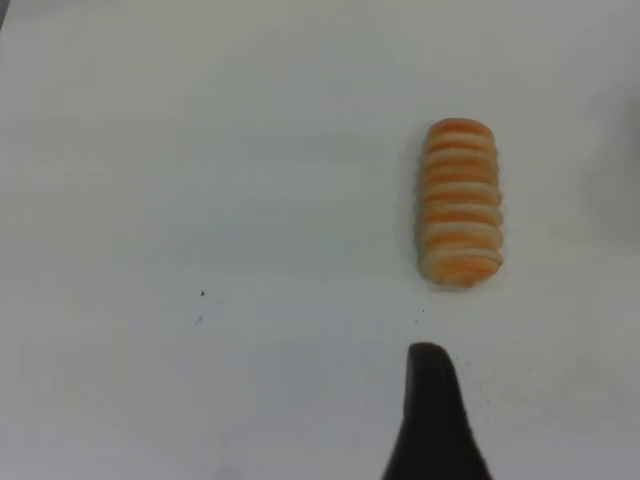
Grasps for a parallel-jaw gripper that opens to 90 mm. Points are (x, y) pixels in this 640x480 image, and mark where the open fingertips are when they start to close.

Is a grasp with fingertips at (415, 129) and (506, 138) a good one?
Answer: No

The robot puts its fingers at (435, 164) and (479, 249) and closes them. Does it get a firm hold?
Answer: No

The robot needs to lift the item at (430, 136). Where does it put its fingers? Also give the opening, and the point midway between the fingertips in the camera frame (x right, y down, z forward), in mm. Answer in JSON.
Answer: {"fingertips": [[406, 200], [508, 211]], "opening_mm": 84, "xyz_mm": [106, -34, 502]}

